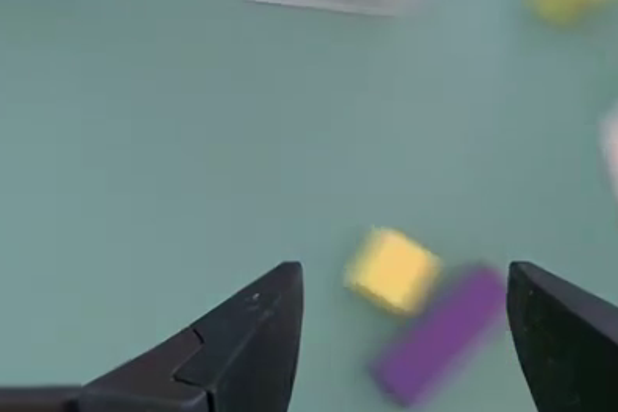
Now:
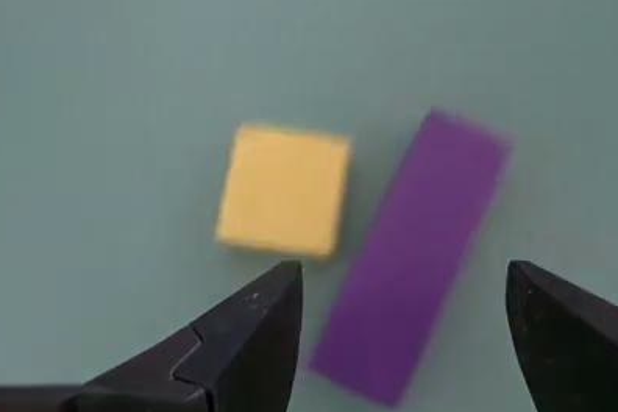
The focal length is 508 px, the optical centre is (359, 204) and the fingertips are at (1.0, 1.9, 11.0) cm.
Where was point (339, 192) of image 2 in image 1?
[419, 279]
